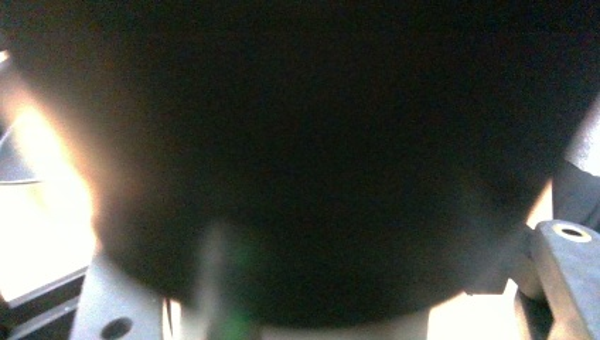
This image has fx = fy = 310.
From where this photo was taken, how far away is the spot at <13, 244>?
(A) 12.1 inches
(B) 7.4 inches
B

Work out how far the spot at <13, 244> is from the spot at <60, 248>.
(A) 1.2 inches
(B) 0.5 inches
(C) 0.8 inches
A

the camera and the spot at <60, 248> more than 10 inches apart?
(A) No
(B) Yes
A

